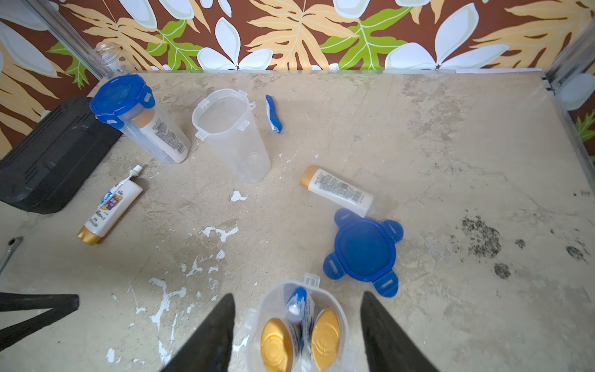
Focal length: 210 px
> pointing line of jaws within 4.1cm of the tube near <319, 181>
no
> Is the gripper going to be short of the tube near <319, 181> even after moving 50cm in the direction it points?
no
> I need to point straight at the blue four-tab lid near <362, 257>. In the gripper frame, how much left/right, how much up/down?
right: 9cm / down: 13cm
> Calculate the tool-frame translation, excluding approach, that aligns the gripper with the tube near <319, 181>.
right: 4cm / down: 6cm
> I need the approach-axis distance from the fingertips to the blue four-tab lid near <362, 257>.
17cm
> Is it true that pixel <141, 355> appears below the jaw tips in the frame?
yes
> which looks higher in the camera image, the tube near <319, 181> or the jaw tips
the tube near <319, 181>
